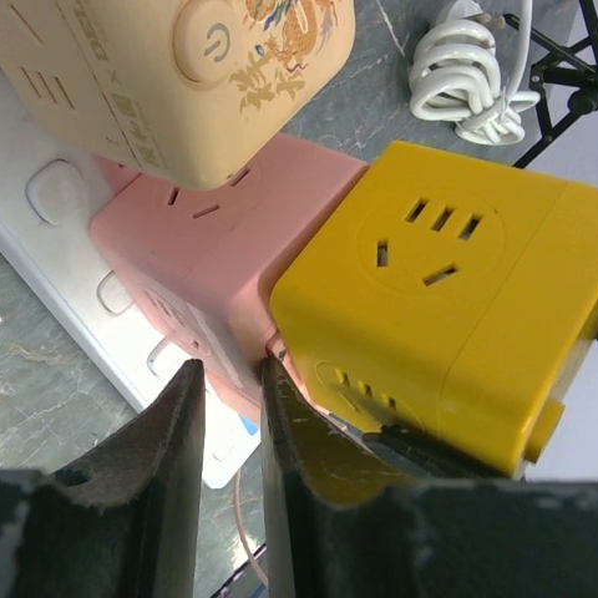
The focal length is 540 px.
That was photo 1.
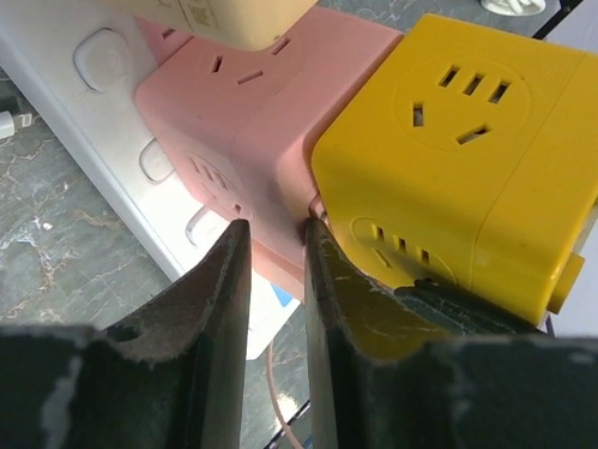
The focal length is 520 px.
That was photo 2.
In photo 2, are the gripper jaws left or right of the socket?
left

